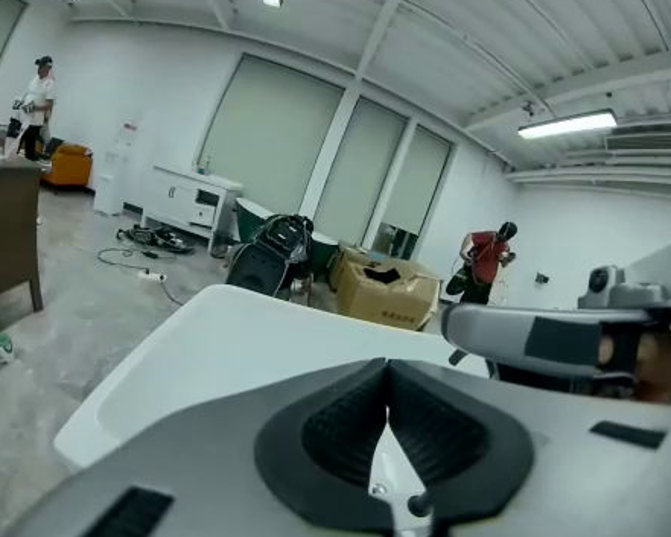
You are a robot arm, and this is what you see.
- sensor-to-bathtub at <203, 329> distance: 74 cm.
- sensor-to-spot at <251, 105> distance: 279 cm.
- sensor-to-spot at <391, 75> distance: 250 cm.
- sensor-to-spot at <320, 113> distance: 290 cm.
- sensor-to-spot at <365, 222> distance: 342 cm.
